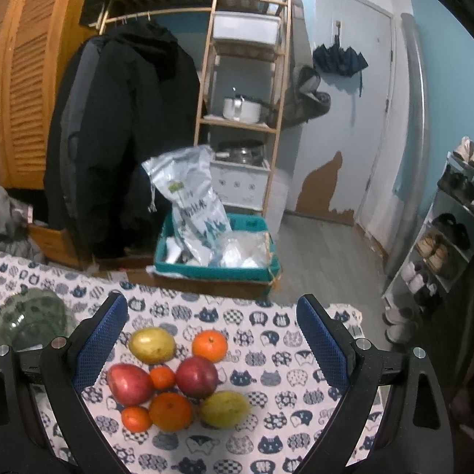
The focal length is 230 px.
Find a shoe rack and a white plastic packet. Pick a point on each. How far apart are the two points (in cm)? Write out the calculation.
Shoe rack: at (397, 295), depth ≈ 90.7 cm
White plastic packet: at (181, 173), depth ≈ 61.9 cm
Offset across the image ≈ 123.1 cm
Depth offset = 90.7 - 61.9 = 28.8 cm
Total distance = √(offset across the image² + depth offset²) = √(123.1² + 28.8²) = 126.4 cm
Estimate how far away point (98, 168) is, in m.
0.561
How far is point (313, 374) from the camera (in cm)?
34.0
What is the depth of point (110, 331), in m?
0.090
